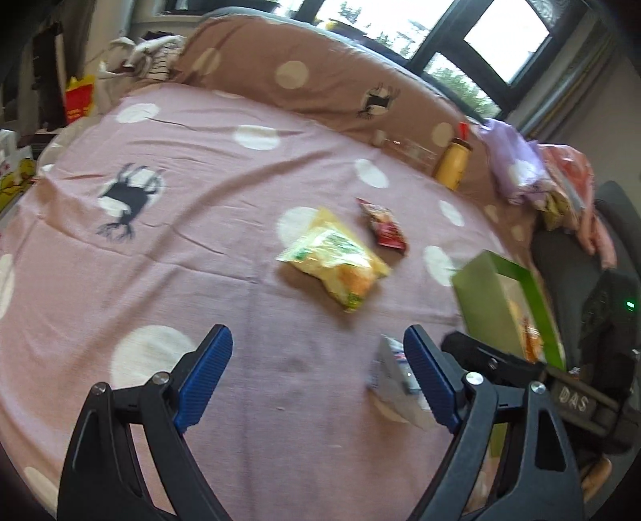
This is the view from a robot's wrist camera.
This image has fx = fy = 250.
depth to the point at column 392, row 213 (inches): 13.9
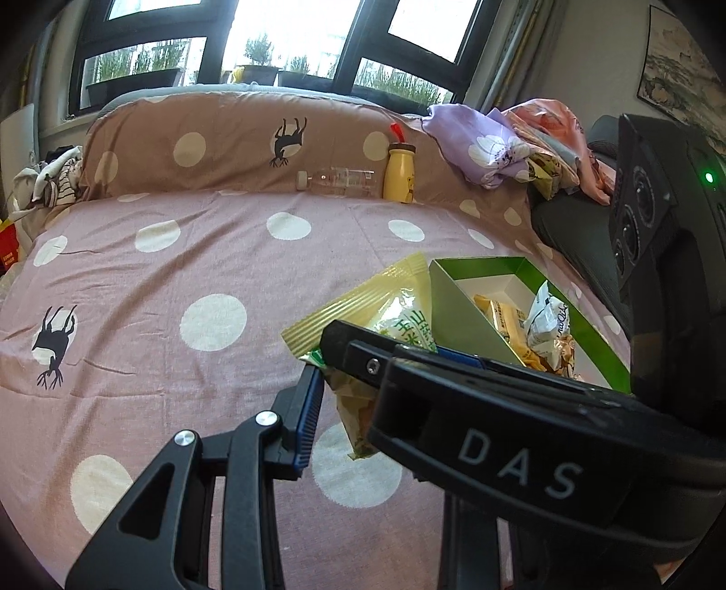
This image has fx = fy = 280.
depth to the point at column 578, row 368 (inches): 11.9
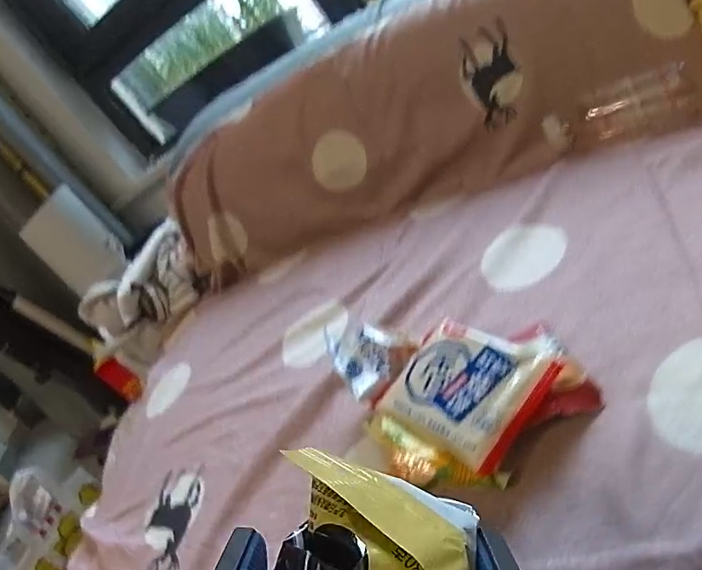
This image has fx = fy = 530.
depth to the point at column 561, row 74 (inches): 18.9
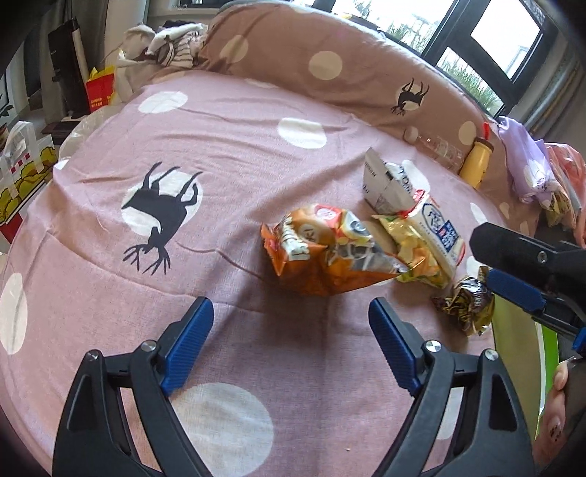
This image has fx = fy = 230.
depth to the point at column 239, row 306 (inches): 5.6
